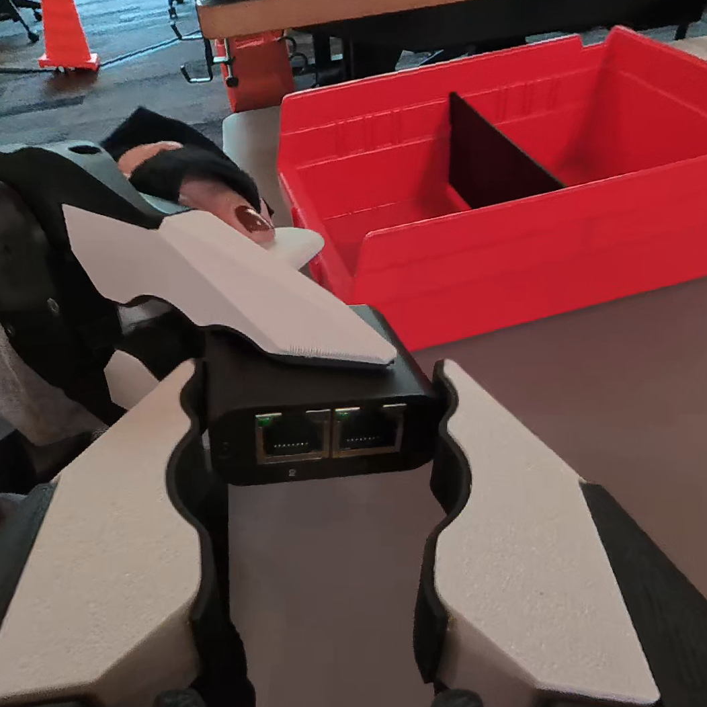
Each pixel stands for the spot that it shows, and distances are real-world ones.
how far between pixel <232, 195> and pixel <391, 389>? around 9.1 centimeters
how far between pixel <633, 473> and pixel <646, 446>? around 2.2 centimeters
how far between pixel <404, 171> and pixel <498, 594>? around 46.2 centimeters
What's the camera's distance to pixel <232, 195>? around 17.2 centimeters
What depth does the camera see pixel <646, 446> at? around 30.3 centimeters
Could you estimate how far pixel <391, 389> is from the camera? around 11.7 centimeters
